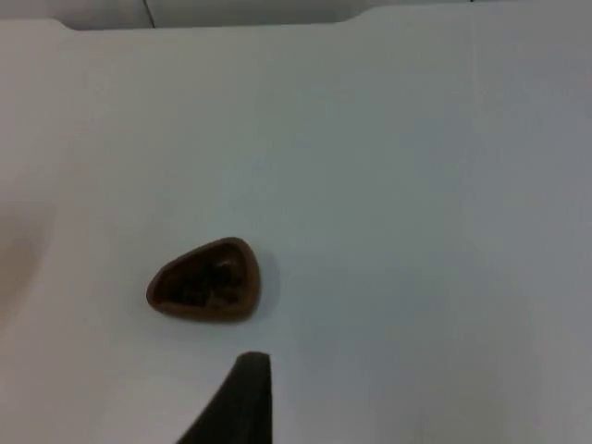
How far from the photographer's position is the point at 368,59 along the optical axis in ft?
2.043

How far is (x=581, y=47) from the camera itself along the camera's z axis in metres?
0.593

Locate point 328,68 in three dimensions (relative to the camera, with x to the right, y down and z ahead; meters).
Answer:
(0.037, -0.186, 0.623)

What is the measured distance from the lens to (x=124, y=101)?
2.073 ft

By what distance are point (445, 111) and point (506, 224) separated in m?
0.144

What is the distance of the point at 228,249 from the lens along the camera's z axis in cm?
48.2

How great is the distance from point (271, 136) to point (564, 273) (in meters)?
0.300

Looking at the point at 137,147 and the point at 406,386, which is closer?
the point at 406,386

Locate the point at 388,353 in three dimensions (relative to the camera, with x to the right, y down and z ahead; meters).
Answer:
(0.072, 0.089, 0.435)

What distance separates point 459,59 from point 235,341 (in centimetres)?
38.4

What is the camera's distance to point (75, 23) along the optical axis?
745 millimetres

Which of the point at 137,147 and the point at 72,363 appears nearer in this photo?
the point at 72,363

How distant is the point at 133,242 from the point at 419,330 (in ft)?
0.879

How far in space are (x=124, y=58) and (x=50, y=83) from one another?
0.295ft

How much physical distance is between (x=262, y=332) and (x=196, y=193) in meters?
0.164

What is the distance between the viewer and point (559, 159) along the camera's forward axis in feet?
1.697

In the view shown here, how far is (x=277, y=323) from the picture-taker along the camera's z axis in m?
0.461

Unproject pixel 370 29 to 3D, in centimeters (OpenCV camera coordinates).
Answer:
(8.7, -24.0, 65.1)

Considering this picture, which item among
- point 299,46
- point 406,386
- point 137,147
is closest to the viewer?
point 406,386

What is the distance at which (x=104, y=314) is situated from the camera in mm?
485

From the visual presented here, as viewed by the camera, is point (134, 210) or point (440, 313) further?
point (134, 210)

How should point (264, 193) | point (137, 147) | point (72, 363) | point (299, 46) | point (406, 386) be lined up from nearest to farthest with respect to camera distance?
1. point (406, 386)
2. point (72, 363)
3. point (264, 193)
4. point (137, 147)
5. point (299, 46)

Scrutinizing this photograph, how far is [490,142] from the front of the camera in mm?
538
